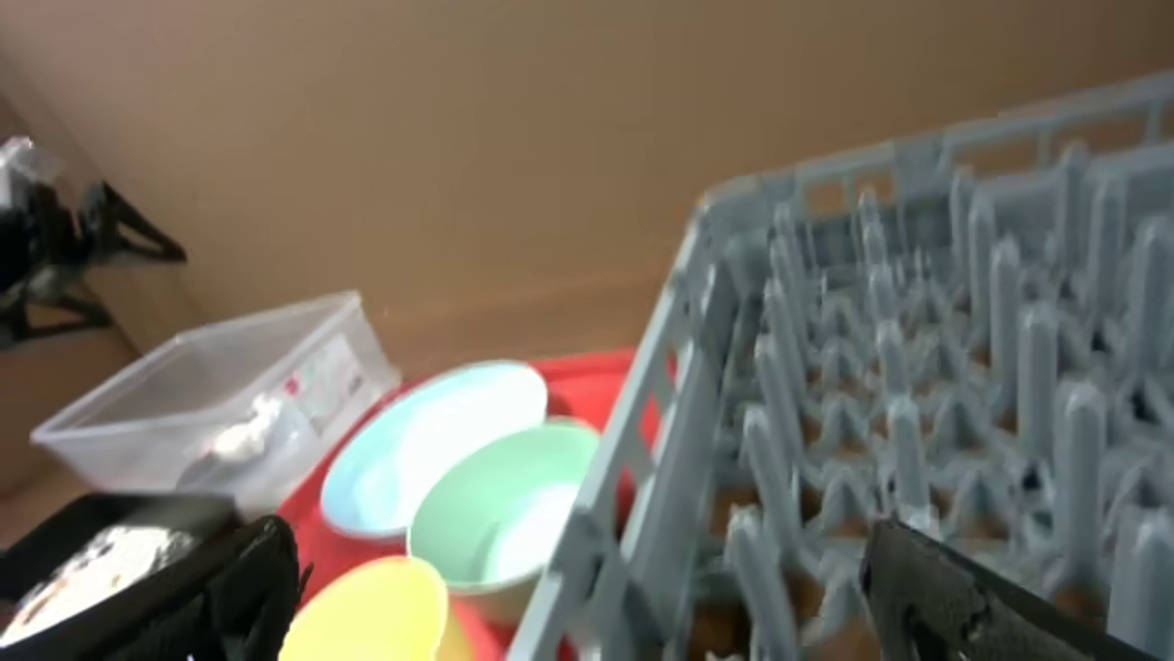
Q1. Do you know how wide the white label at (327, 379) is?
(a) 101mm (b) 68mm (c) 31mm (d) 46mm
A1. (b)

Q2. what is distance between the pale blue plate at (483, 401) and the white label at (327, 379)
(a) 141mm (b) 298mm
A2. (a)

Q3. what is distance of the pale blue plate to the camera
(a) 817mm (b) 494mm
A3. (b)

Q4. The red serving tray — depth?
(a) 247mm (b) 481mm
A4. (b)

